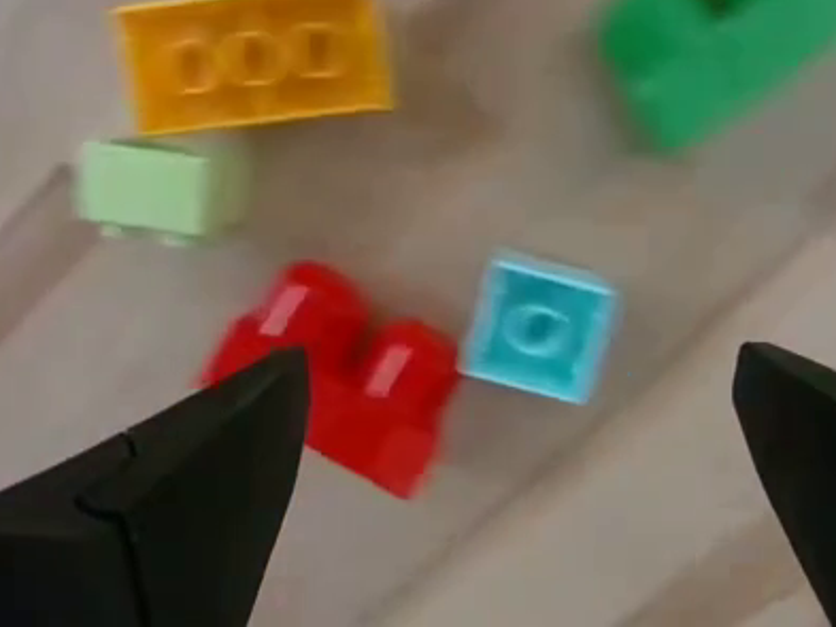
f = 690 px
> What's the horizontal offset of the red block @ (343, 392) from the tool tip in this view?
A) 4.1 centimetres to the right
B) 4.1 centimetres to the left
B
> How far away from the viewer does the red block @ (343, 392) sit?
A) 17.5 centimetres
B) 27.5 centimetres
A
> what sideways move puts the gripper in line with the cyan block @ (545, 324) (cm)?
1.1 centimetres to the right
> At what distance from the camera does the cyan block @ (545, 324) appear?
A) 18.0 centimetres
B) 27.2 centimetres
C) 41.2 centimetres
A
> What is the vertical displacement of the red block @ (343, 392) from the gripper axis in the gripper's frame?
A) 3.8 centimetres up
B) 3.8 centimetres down
B
